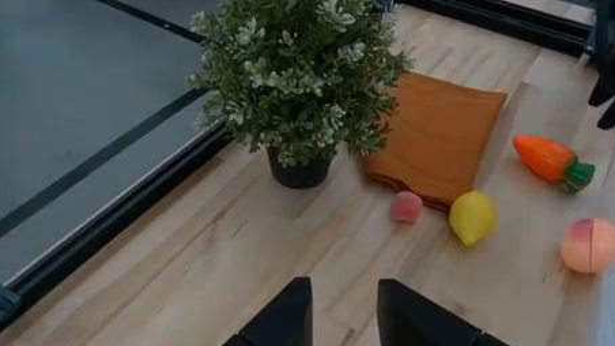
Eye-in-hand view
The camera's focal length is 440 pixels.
The real width of the orange carrot is roughly 4.0cm.
Width-wise, the lemon comes in at 4.4cm.
Out of the lemon and the orange carrot, the one further from the camera is the orange carrot.
The depth of the potted plant is 33.5cm.
The camera sees the small pink ball seen at (407, 203) at a depth of 44.8cm.
A ruler laid along the orange carrot would read about 9.1cm.
